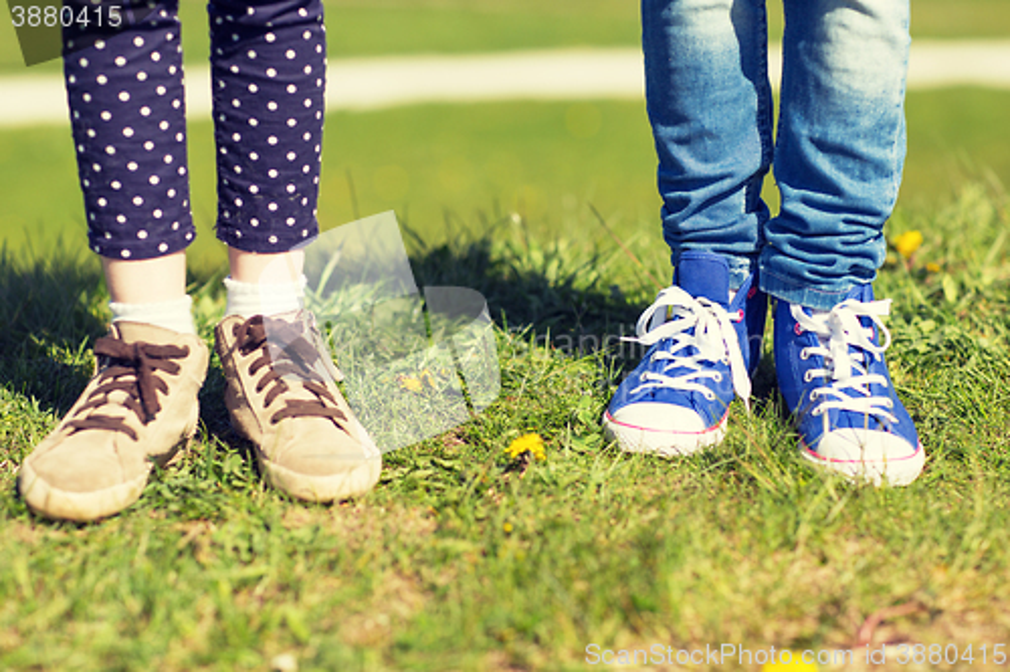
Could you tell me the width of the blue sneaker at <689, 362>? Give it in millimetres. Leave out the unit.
96

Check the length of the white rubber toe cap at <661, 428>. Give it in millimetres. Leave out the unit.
88

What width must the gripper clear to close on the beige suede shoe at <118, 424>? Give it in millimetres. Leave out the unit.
75

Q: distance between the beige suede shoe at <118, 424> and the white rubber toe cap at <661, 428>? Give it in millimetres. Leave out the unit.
385

